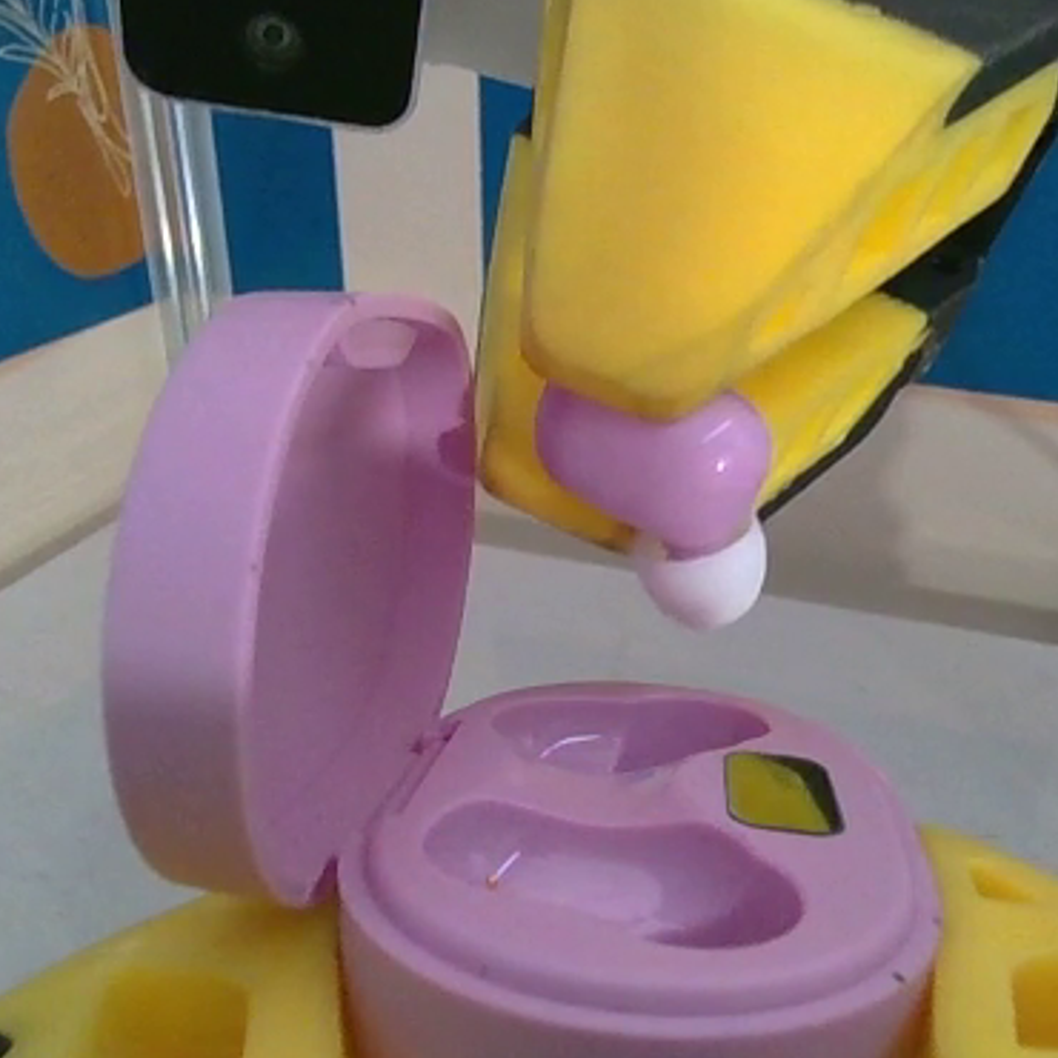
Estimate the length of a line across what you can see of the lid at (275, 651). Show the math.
True size ≈ 3.5 cm
Edge pixels: (238, 890), (333, 294)
Size in pixels = √((333 − 238)² + (890 − 294)²) = 604 px
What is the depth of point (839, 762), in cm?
9.0
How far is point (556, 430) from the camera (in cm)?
9.2
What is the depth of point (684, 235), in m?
0.086
